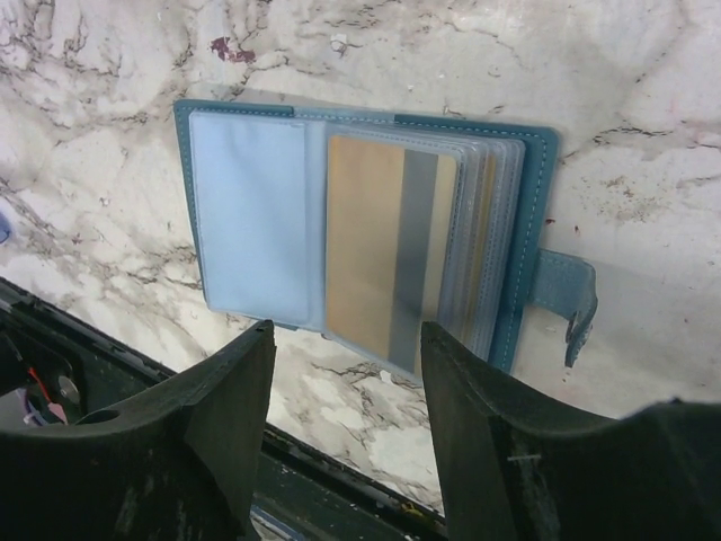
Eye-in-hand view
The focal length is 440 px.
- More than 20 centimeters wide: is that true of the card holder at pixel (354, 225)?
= No
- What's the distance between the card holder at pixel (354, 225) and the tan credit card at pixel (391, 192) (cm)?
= 2
